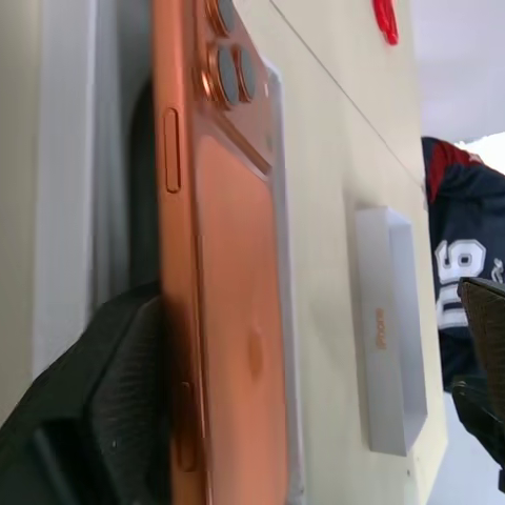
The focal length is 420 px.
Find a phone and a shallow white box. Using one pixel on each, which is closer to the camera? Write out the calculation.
Phone: at (216, 126), depth ≈ 9.7 cm
Shallow white box: at (391, 325), depth ≈ 30.5 cm
Depths: 9.7 < 30.5
Closer to the camera: phone
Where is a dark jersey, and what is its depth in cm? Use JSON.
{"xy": [485, 253], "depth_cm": 103.9}
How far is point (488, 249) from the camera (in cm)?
103.9
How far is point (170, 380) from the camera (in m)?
0.08
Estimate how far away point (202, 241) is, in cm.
8.3
